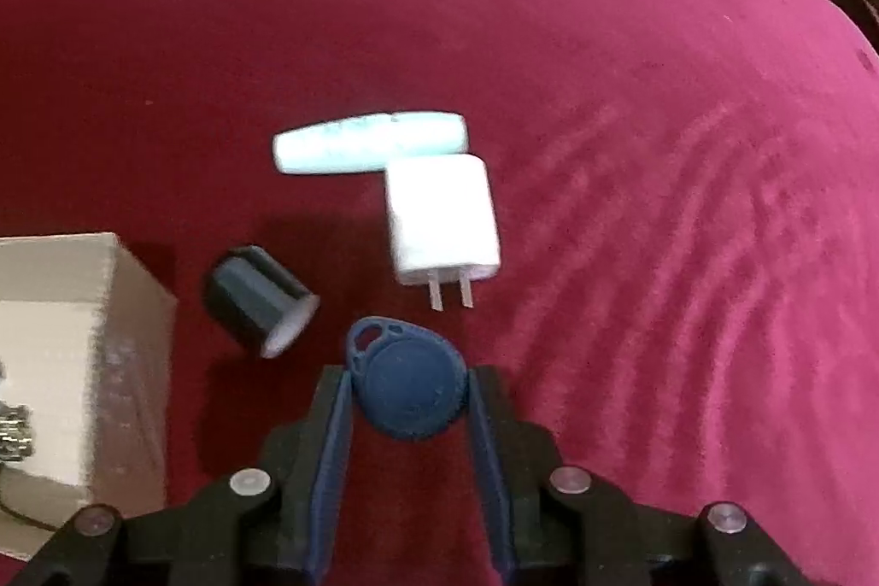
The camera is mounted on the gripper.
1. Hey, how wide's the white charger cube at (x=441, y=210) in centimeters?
4.4 cm
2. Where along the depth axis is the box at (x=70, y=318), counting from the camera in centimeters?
21.3 cm
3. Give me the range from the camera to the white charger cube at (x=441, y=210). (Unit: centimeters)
22.1 cm
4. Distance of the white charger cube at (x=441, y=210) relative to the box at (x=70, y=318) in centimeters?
18.3 cm
